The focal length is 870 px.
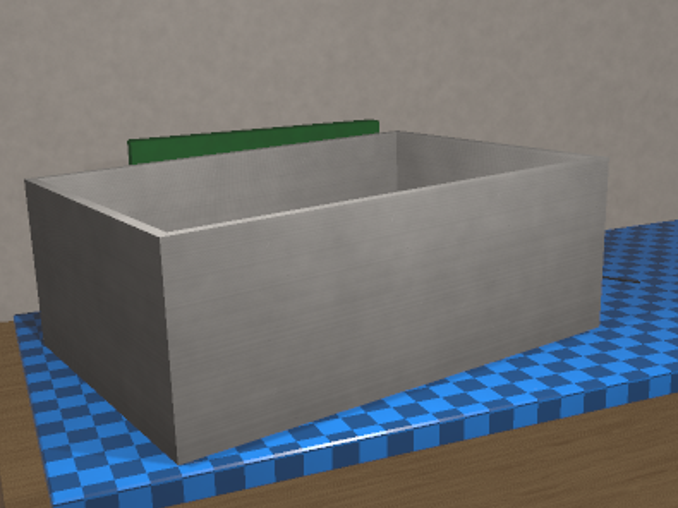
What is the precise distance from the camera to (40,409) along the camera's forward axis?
0.929m

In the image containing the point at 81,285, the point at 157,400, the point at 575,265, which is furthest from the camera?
the point at 575,265

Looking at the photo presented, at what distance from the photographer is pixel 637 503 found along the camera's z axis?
2.408m

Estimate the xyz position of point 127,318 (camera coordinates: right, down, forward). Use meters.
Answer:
(-0.208, 0.063, 0.847)

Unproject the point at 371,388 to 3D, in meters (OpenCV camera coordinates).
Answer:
(0.034, 0.144, 0.931)

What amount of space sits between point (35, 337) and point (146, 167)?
0.274m

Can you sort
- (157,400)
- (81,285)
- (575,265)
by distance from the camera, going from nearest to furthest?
(157,400), (81,285), (575,265)

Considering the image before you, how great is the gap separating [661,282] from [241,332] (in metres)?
0.762

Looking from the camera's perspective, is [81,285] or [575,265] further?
[575,265]

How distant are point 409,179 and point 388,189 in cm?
3.9

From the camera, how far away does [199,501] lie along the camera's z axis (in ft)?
7.979

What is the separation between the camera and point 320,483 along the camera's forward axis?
2526 mm

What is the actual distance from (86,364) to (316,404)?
0.928 feet

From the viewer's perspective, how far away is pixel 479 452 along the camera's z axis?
2696mm

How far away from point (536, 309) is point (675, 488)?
5.530ft

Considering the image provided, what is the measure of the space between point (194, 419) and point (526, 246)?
1.469 feet

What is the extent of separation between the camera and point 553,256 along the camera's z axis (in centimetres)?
106.3

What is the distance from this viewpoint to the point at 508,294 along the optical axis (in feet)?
3.377

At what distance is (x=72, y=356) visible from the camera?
102.1cm

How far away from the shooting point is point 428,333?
96.4cm

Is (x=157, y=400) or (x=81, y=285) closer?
(x=157, y=400)

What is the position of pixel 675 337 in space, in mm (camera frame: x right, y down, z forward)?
(415, 103, 1104)
